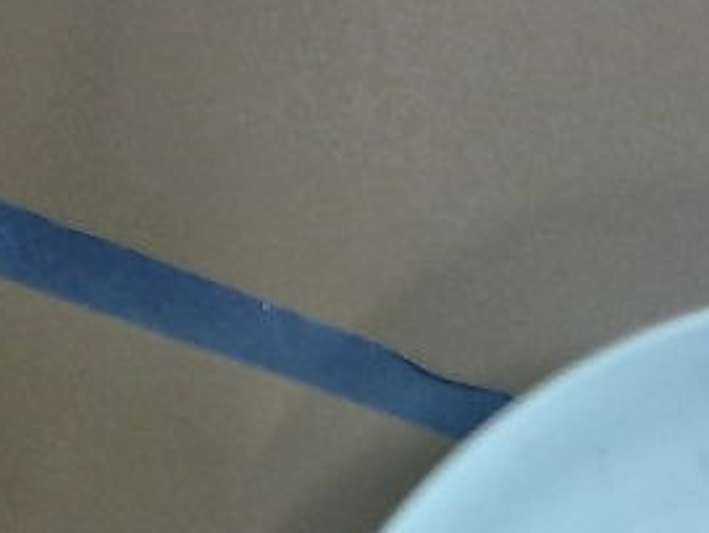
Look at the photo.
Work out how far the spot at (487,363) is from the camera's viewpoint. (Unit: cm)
approximately 19.1 cm
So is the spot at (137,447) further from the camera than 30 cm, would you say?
no
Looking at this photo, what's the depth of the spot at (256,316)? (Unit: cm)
approximately 17.6 cm
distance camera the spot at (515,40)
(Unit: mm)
approximately 195 mm
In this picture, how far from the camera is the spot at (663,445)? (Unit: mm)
approximately 198 mm
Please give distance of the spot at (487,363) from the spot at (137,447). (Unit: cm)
approximately 5.7 cm
